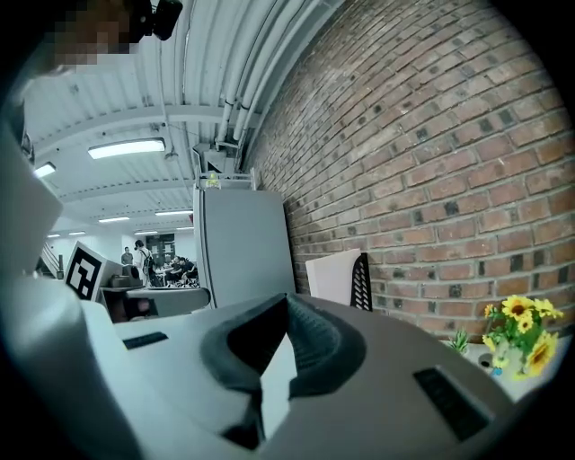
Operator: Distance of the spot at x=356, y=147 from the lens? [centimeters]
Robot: 46.7cm
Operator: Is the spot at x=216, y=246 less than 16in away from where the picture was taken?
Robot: No
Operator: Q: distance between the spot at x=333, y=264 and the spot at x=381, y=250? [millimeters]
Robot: 195mm
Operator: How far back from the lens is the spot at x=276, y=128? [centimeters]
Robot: 102.7cm
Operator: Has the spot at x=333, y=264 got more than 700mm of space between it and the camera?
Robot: No
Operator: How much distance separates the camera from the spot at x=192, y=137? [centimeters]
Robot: 155.9cm
